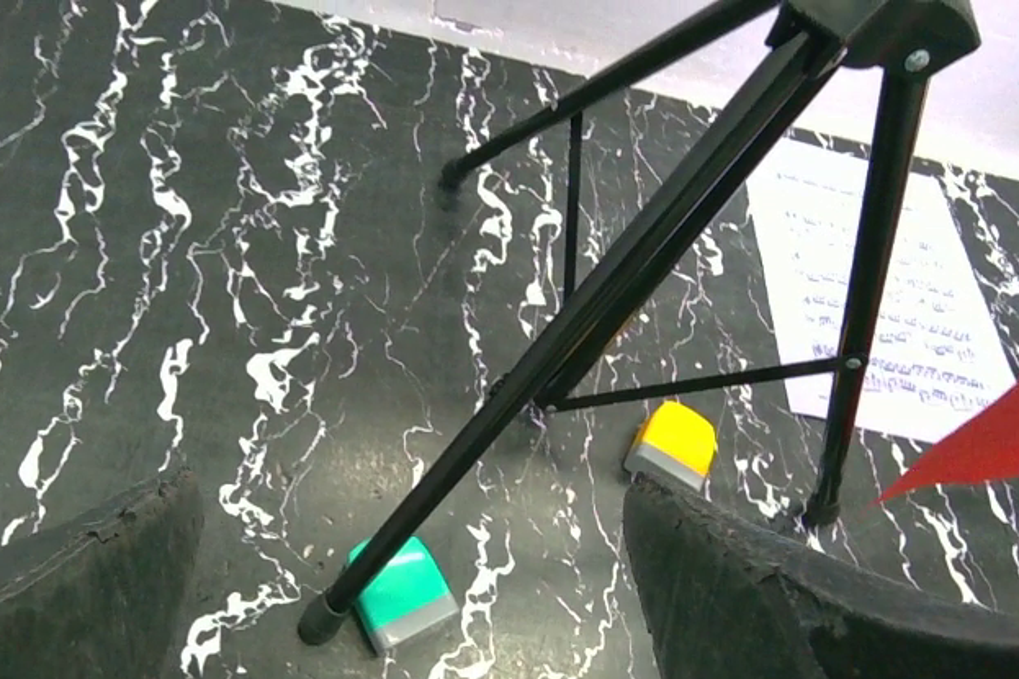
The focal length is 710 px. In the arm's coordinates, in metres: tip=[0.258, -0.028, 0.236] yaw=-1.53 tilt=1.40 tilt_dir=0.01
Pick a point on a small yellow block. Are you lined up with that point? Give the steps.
Small yellow block: at (673, 445)
Where the gripper would land if it went straight down: (312, 663)
Offset right in the image ≈ 0.199 m
Offset up in the image ≈ 0.127 m
Image right, in the arm's axes = (cos(yaw), sin(yaw)) = (cos(-1.53), sin(-1.53)) = (0.041, -0.999)
Image up, in the arm's axes = (-sin(yaw), cos(yaw)) = (0.999, 0.041)
Move = offset right × image right + offset up × image up = 0.199 × (0.041, -0.999) + 0.127 × (0.999, 0.041) = (0.135, -0.194) m
Goal = tip + move = (0.258, -0.028) + (0.135, -0.194) = (0.393, -0.222) m
Distance to move = √(0.135² + (-0.194)²) = 0.236 m
Lined up (within 0.02 m)? 0.236 ≥ 0.02, so no
